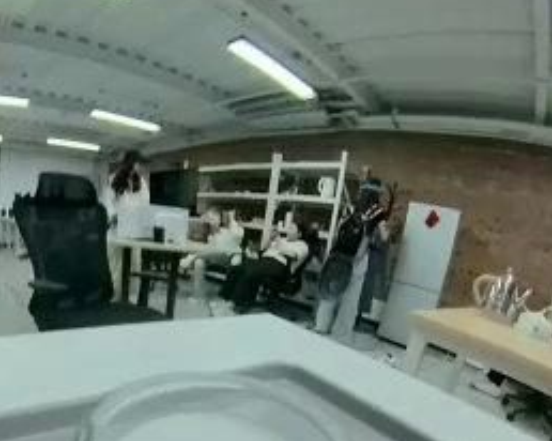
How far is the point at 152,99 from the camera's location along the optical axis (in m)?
4.570

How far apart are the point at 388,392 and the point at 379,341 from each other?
3026 mm

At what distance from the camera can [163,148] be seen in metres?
5.744

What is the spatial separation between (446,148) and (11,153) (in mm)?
6355

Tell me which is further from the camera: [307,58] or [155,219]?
[307,58]

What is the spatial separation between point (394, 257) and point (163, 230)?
7.374ft

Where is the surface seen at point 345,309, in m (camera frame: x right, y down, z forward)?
(0.614, 0.728, 2.751)

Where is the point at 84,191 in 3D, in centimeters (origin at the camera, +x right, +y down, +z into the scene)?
(-84.9, -18.3, 136.6)

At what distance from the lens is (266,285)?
309.0 cm

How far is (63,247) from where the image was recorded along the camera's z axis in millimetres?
1207

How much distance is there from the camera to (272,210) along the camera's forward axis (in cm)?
405.7

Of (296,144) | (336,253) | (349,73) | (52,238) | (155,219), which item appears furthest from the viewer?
(296,144)

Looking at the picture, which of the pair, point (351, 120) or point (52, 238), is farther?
point (351, 120)

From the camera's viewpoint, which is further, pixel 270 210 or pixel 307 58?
pixel 270 210

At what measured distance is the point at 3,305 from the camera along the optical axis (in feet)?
7.159

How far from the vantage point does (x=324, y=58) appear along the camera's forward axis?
304.3 centimetres

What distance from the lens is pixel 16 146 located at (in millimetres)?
4829

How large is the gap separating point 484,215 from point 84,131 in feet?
19.502

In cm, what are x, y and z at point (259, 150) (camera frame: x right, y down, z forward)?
(-21.3, -98.9, 486.4)

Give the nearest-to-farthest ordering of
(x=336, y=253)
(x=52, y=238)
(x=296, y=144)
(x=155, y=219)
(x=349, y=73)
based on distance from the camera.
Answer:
1. (x=52, y=238)
2. (x=155, y=219)
3. (x=336, y=253)
4. (x=349, y=73)
5. (x=296, y=144)

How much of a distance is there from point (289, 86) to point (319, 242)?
4.880 ft

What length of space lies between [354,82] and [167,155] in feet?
11.822

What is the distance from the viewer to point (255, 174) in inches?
180.31
